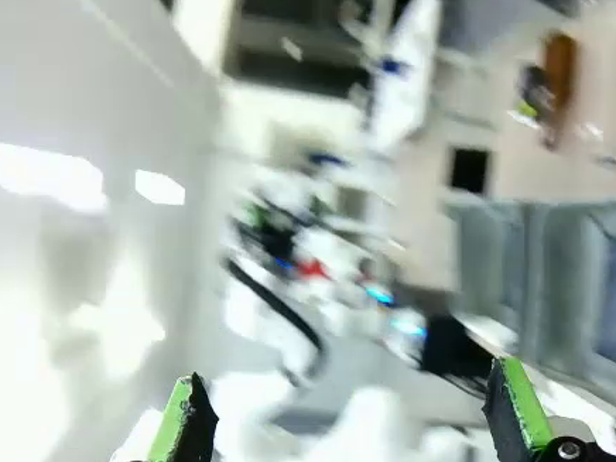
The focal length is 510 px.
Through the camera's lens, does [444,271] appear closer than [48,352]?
Yes

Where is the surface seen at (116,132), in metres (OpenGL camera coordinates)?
(-1.337, 0.696, -3.388)

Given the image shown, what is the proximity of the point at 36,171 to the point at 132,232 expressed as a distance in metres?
1.60

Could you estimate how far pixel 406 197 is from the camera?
234.9cm

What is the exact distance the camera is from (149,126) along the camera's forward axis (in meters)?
4.06

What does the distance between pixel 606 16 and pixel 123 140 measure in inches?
134.52

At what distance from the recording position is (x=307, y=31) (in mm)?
5908

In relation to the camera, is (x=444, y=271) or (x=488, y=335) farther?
(x=444, y=271)

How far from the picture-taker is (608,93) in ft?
2.07

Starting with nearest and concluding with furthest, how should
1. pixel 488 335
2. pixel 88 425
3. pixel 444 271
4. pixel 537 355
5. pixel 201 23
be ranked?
pixel 537 355, pixel 488 335, pixel 444 271, pixel 88 425, pixel 201 23

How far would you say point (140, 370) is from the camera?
4.46 metres

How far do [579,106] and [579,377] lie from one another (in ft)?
1.36

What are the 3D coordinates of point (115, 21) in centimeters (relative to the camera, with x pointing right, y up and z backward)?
(-127.0, 137.5, -303.1)

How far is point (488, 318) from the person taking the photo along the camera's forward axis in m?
0.90

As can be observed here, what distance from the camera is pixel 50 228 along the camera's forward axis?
259.3 cm

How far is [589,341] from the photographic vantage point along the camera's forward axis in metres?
0.59

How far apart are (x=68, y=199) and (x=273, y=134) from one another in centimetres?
345.8

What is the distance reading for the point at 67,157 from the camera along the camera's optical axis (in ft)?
8.89

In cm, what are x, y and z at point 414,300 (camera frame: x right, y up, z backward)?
(44.7, -28.9, -211.3)

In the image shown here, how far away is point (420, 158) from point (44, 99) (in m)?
1.89

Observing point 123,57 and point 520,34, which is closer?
point 520,34

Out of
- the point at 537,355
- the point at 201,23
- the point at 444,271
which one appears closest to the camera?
the point at 537,355

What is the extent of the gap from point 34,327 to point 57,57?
143.7 cm
